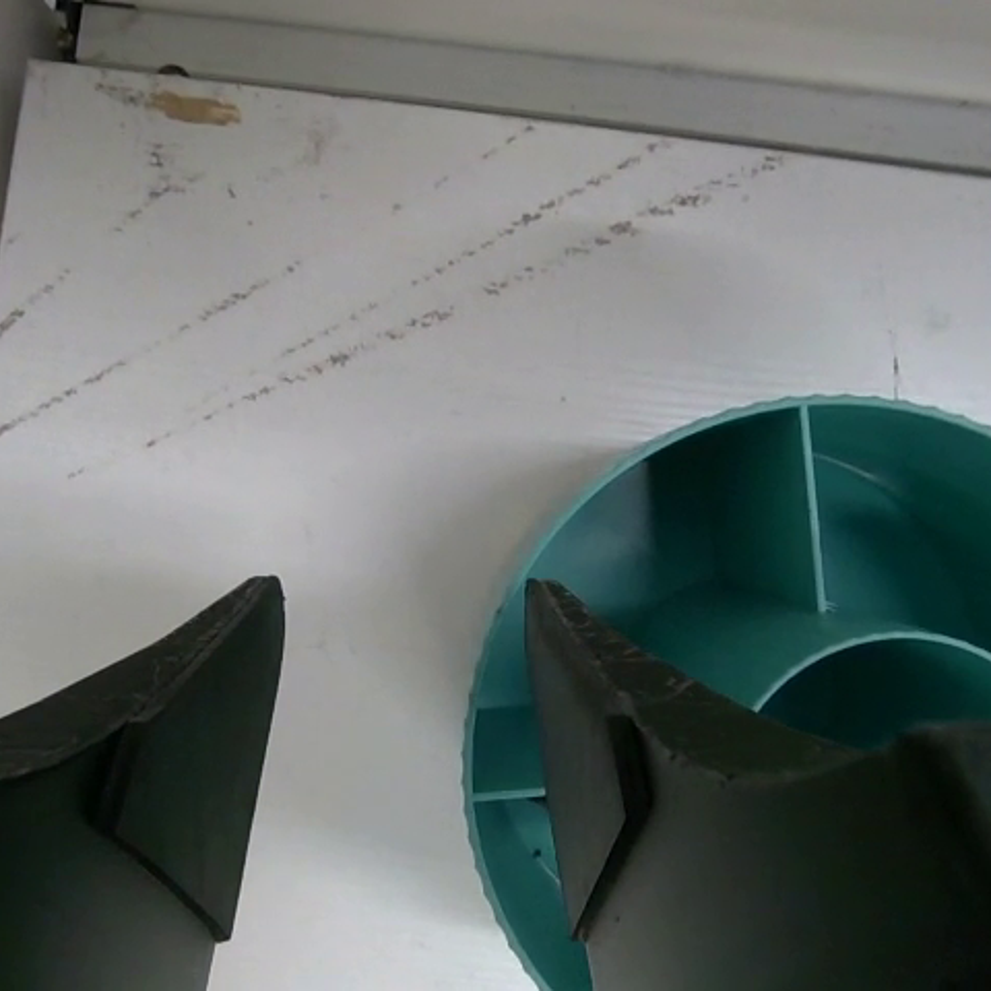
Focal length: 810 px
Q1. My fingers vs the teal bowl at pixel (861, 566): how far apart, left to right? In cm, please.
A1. Right: 13.4 cm.

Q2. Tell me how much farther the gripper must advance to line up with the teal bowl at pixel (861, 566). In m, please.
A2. 0.054 m.

